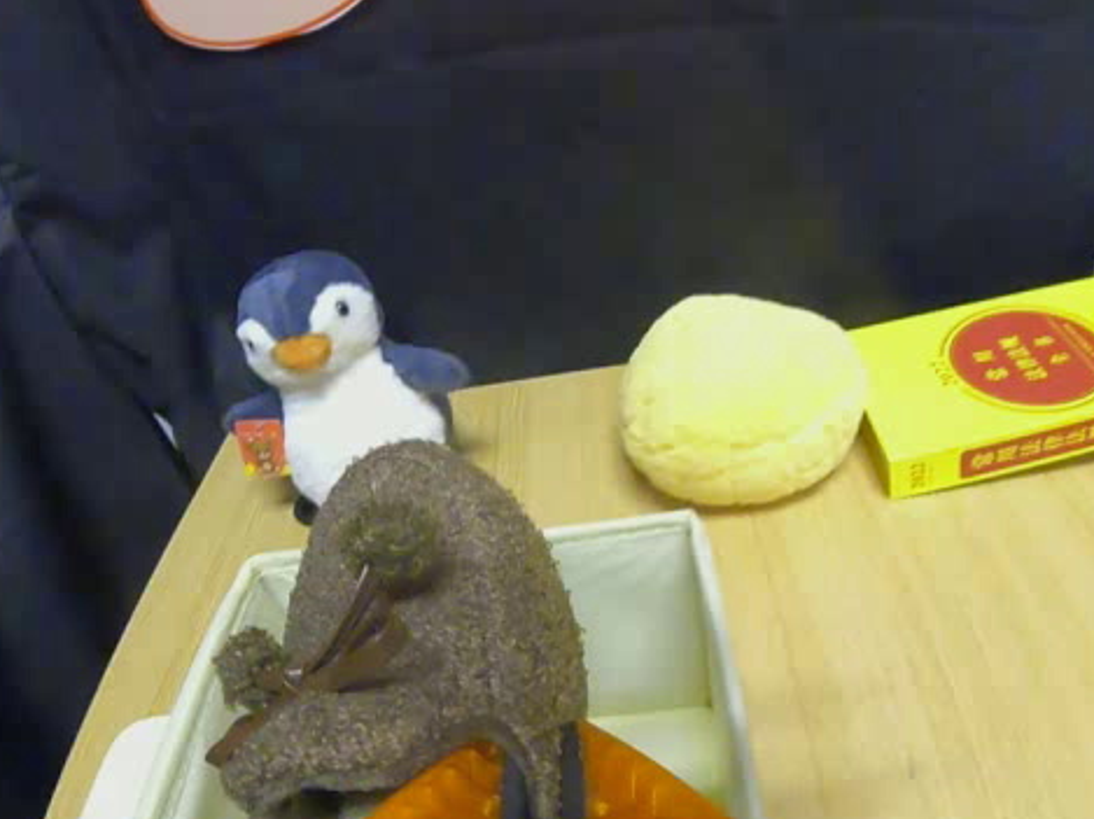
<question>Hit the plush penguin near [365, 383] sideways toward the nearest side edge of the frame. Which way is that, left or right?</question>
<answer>Left</answer>
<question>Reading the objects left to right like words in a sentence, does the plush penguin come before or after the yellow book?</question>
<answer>Before</answer>
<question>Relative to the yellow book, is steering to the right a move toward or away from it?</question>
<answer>Toward</answer>
